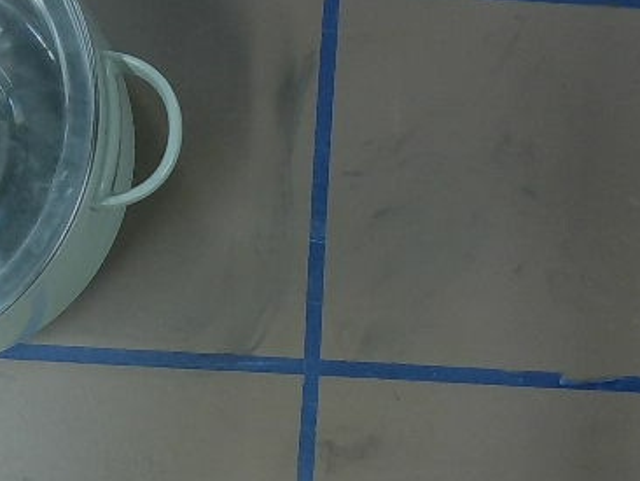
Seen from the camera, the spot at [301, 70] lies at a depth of 499 mm.
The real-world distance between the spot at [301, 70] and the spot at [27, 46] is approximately 177 mm.
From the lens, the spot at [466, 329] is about 501 mm away.
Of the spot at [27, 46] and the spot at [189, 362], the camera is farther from the spot at [189, 362].
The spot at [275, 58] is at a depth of 497 mm.
